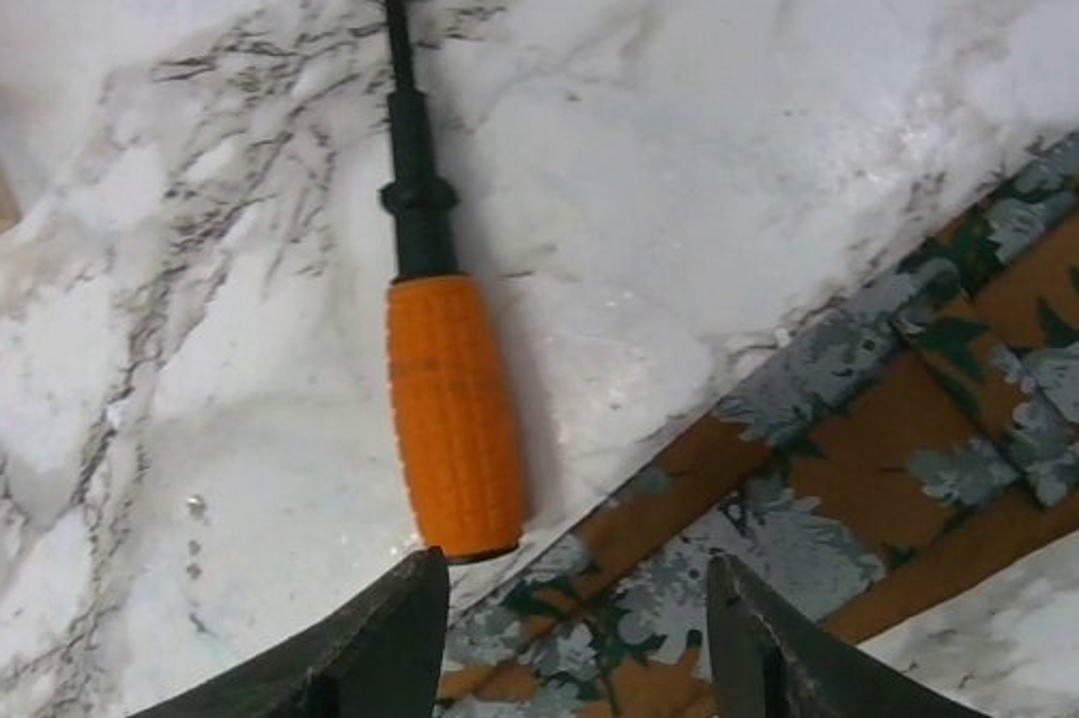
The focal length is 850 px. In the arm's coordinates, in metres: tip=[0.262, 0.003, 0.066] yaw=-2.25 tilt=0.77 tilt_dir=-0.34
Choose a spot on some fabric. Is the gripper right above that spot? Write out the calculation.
Fabric: at (1075, 347)
Going straight down, the gripper lands at: (643, 521)
Error right in the picture ≈ 0.087 m
Error up in the picture ≈ 0.039 m
Picture right, in the arm's axes = (cos(yaw), sin(yaw)) = (cos(-2.25), sin(-2.25)) = (-0.628, -0.778)
Picture up, in the arm's axes = (-sin(yaw), cos(yaw)) = (0.778, -0.628)
Move = error right × picture right + error up × picture up = 0.087 × (-0.628, -0.778) + 0.039 × (0.778, -0.628) = (-0.024, -0.092) m
Goal = tip + move = (0.262, 0.003) + (-0.024, -0.092) = (0.238, -0.089) m
Distance to move = √((-0.024)² + (-0.092)²) = 0.095 m
Lined up (within 0.02 m)? 0.095 ≥ 0.02, so no
